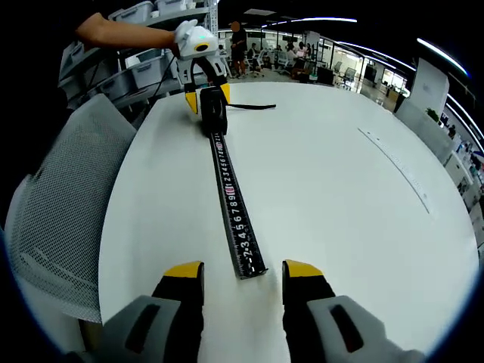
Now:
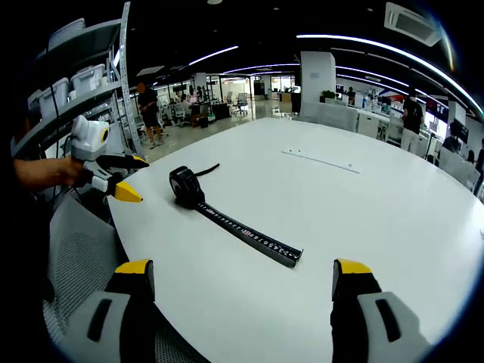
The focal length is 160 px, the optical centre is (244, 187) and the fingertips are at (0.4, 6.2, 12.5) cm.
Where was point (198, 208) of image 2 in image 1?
[211, 137]
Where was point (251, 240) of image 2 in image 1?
[225, 203]
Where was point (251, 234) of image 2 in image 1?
[232, 196]
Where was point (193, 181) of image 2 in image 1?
[217, 104]
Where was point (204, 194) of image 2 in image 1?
[227, 125]
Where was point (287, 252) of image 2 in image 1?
[250, 253]
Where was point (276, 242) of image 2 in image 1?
[249, 228]
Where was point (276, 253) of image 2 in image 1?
[233, 243]
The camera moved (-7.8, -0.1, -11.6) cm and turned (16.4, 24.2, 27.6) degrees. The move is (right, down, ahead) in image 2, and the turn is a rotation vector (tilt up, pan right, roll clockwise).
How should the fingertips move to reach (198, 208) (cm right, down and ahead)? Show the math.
Same point in image 1: (211, 137)
Lens distortion: small
Corrected for the turn = (211, 137) rotated by (-16.4, -24.2, -27.6) degrees = (120, 221)
Disparity in x = 120 - 198 = -78 px
Pixels from centre = 120 - 244 = -124 px
Depth = (focal length · move right - pixels from centre · move ahead) / disparity = (160 · (-7.8) - (-124) · (-11.6)) / (-78) = (-1248 - 1438.4) / (-78) = -2686.4 / (-78) = 34.4 cm
Right of the camera ≈ -10.3 cm
Down from the camera ≈ 4.7 cm
From the fingertips = (right, down, depth) - fingertips = (-10.3, 4.7, 34.4) - (0.4, 6.2, 12.5) = (-10.7, -1.5, 21.9) cm
Is that point where the fingertips would close? no
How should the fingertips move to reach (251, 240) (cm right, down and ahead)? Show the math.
Same point in image 1: (225, 203)
Lens distortion: small
Corrected for the turn = (225, 203) rotated by (-16.4, -24.2, -27.6) degrees = (171, 285)
Disparity in x = 171 - 251 = -80 px
Pixels from centre = 171 - 244 = -73 px
Depth = (focal length · move right - pixels from centre · move ahead) / disparity = (160 · (-7.8) - (-73) · (-11.6)) / (-80) = (-1248 - 846.8) / (-80) = -2094.8 / (-80) = 26.2 cm
Right of the camera ≈ 1.1 cm
Down from the camera ≈ 9.0 cm
From the fingertips = (right, down, depth) - fingertips = (1.1, 9.0, 26.2) - (0.4, 6.2, 12.5) = (0.7, 2.8, 13.7) cm
Is that point where the fingertips would close? no
